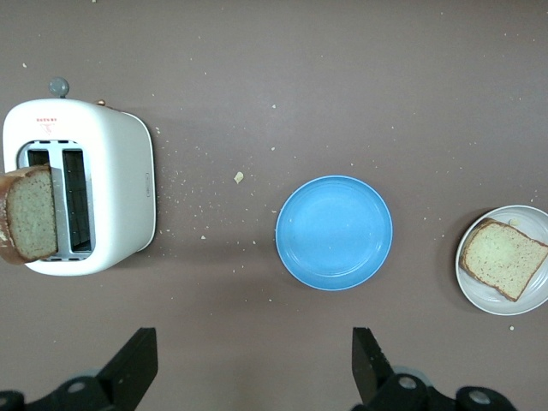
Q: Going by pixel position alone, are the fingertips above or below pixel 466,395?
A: Above.
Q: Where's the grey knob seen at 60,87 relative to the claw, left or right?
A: Left.
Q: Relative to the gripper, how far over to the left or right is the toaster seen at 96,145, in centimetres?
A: Left by 20.9cm.
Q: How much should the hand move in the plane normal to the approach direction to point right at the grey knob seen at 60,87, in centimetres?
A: Left by 25.8cm, up by 19.1cm.
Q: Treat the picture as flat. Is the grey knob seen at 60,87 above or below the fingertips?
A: Above.
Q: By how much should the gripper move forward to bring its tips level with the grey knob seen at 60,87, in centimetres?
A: 26.0cm.
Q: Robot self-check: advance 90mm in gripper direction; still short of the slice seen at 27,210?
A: Yes.
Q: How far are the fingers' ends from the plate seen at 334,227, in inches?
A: 16.9in.
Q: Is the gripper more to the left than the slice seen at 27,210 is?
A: No.
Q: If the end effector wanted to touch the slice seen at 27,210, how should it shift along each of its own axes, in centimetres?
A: Left by 26.6cm, up by 4.3cm, forward by 20.5cm.
